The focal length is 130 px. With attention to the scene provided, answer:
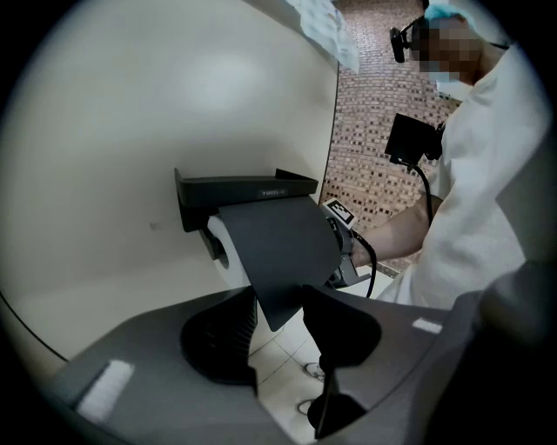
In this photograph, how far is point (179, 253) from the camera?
0.180 meters

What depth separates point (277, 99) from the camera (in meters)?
0.194

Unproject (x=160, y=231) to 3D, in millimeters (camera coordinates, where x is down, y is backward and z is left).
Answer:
(15, -151, 167)

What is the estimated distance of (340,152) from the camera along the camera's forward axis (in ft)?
5.530

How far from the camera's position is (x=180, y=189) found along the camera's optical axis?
3.31 inches

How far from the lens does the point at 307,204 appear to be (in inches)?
5.86

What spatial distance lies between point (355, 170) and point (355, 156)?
0.643ft

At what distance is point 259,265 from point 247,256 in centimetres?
1.2

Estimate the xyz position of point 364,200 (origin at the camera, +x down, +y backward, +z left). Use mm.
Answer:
(-286, -1602, -1199)

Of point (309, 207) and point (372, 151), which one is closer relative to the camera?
point (309, 207)

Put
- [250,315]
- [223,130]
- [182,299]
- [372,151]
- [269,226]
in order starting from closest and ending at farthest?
[250,315] < [269,226] < [223,130] < [182,299] < [372,151]

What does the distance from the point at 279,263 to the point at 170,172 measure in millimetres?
176

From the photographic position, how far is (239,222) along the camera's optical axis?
0.108 meters

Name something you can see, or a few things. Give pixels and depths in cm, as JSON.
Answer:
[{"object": "holder", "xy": [244, 187], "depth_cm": 11.9}]

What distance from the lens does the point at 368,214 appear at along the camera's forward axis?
5.238 feet

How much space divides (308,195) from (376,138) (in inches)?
78.53

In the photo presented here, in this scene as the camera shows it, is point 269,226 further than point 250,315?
Yes

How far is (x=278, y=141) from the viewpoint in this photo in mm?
236
